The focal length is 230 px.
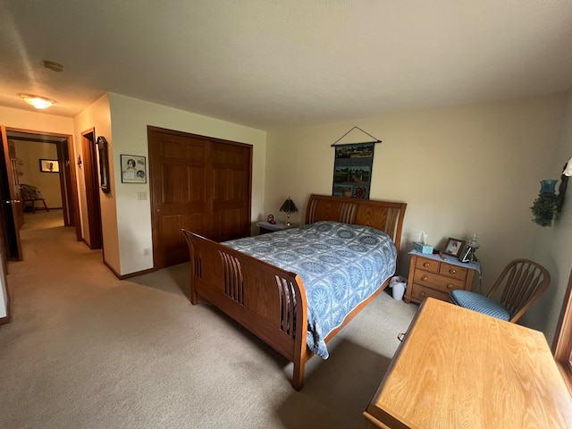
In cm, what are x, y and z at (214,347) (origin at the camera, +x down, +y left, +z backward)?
(115, 62, -202)

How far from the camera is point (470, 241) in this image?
2.60 metres

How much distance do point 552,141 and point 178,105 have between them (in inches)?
168

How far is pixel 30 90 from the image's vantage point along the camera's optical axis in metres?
2.76

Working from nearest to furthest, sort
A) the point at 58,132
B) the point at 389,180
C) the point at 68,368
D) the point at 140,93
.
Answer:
the point at 68,368 → the point at 140,93 → the point at 389,180 → the point at 58,132

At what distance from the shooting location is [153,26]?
4.89 ft

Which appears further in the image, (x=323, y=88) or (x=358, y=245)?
(x=358, y=245)

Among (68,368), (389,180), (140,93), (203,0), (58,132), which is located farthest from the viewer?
(58,132)

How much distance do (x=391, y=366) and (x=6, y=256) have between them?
17.8ft

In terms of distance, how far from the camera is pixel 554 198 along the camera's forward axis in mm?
1928

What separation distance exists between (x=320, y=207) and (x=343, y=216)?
45cm

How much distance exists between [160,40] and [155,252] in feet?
8.97

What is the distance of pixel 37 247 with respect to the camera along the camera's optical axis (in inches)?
168

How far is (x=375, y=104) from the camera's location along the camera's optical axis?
9.21 feet

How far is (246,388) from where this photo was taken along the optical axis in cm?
164

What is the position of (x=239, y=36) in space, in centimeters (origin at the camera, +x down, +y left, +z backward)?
(-120, 32, -157)

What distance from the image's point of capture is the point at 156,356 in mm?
1889

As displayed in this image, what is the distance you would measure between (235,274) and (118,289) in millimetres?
1900

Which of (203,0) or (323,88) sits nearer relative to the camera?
(203,0)

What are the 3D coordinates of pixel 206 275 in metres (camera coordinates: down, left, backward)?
(0.63, 0.82, -2.42)

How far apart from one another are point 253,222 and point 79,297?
2903mm

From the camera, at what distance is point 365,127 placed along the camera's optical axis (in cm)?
344

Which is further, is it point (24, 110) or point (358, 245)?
point (24, 110)
